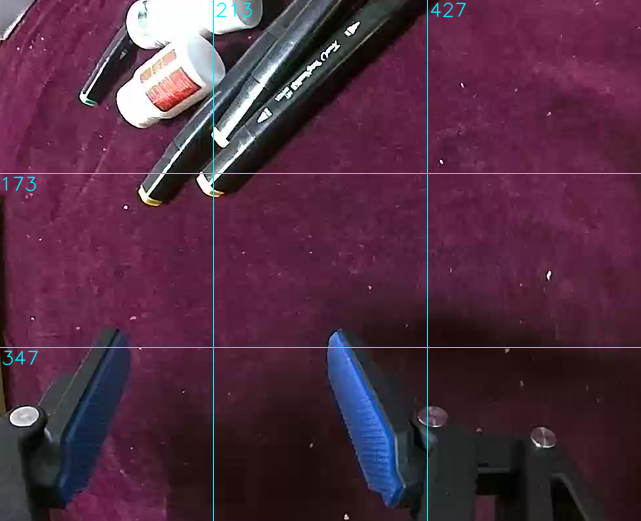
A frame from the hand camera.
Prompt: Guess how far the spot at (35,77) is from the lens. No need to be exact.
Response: 300 mm.

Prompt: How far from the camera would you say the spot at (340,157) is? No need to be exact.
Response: 164 mm.

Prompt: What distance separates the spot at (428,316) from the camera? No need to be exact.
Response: 147 mm.

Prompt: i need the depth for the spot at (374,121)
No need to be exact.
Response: 158 mm.

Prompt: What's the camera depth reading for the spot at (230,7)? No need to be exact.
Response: 164 mm.

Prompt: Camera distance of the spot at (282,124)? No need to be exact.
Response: 164 mm.

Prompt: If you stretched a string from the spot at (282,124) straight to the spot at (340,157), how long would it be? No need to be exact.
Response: 28 mm.

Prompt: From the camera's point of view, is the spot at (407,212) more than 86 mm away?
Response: Yes.

